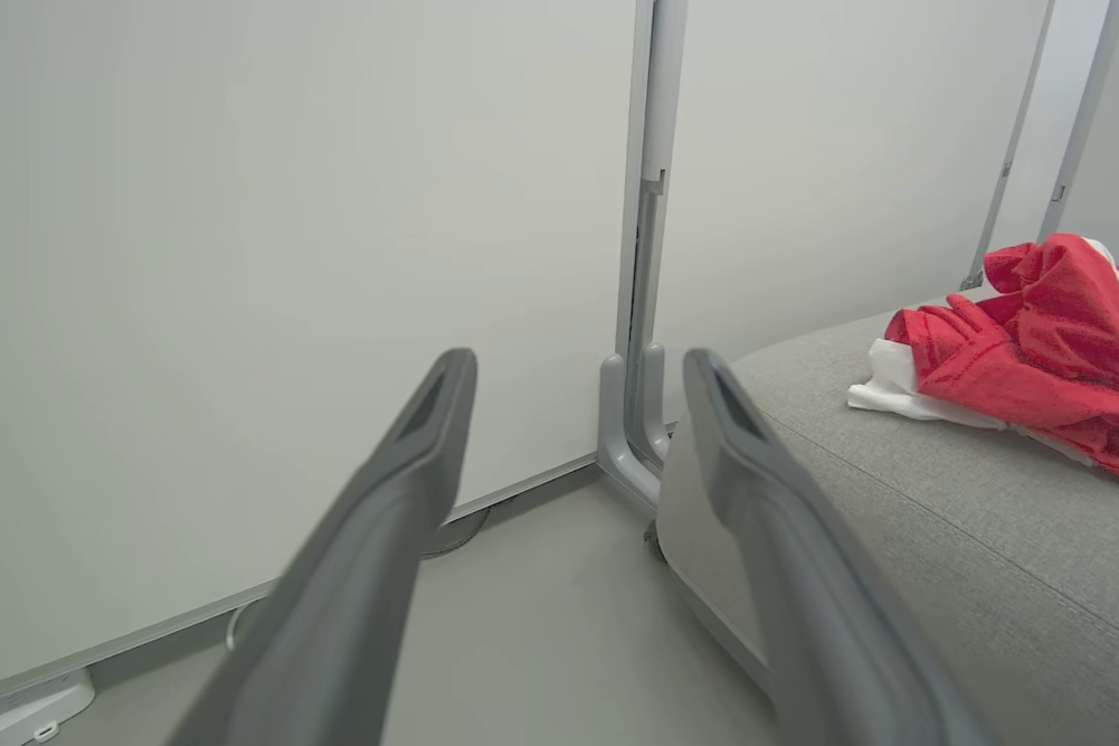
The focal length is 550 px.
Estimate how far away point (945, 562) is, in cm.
34.9
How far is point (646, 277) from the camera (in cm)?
78.0
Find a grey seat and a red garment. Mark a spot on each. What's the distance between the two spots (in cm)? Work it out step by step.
Grey seat: at (1111, 602), depth: about 29.3 cm
Red garment: at (1036, 356), depth: about 36.9 cm
Difference in the image plane: about 13.6 cm
Depth difference = 36.9 - 29.3 = 7.6 cm
Straight-line distance = sqrt(difference in the image plane^2 + depth difference^2) = sqrt(13.6^2 + 7.6^2) = 15.6 cm
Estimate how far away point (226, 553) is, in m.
0.563
